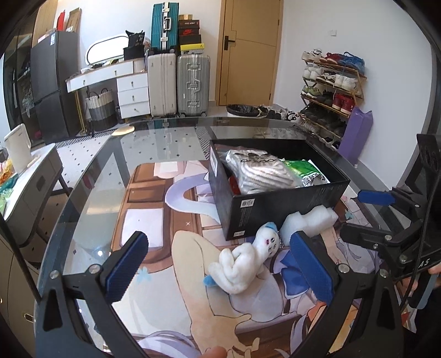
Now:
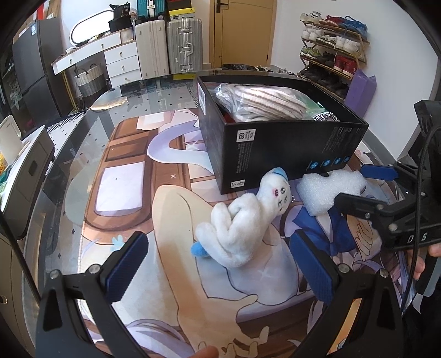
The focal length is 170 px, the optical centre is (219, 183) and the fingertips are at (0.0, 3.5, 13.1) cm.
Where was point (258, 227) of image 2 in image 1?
[253, 266]
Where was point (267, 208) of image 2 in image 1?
[260, 253]
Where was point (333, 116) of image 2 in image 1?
[320, 175]
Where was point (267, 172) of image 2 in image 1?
[261, 225]
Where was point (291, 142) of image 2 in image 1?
[280, 204]
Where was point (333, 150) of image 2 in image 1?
[317, 204]
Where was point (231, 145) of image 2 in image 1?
[236, 209]
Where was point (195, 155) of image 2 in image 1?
[206, 207]
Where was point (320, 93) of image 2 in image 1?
[312, 151]
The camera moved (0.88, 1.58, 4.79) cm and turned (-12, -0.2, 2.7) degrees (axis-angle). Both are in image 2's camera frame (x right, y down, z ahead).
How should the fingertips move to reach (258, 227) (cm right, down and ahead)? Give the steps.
In image 1: (253, 266)
Lens distortion: too large to triangulate
Estimated depth ≈ 10.6 cm
Right of the camera ≈ 2.5 cm
Down from the camera ≈ 2.9 cm
From the fingertips = (right, down, depth) - fingertips = (2.5, 2.9, 10.6) - (0.0, 3.5, 13.1) = (2.5, -0.6, -2.5) cm
If I closed now, would that point be between the fingertips? maybe
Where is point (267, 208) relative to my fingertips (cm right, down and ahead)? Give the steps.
In image 1: (260, 253)
Lens distortion: small
Corrected for the turn = (260, 253) rotated by (12, 0.2, -2.7) degrees = (260, 212)
Shift in x = 260 - 267 = -7 px, too small to triangulate
Estimated depth ≈ 11.7 cm
Right of the camera = (x - centre x) × depth / focal length = (267 - 219) × 11.7 / 170 = 3.3 cm
Down from the camera = (y - centre y) × depth / focal length = (208 - 183) × 11.7 / 170 = 1.7 cm
From the fingertips = (right, down, depth) - fingertips = (3.3, 1.7, 11.7) - (0.0, 3.5, 13.1) = (3.3, -1.8, -1.4) cm
If I closed now, would that point be between the fingertips? no
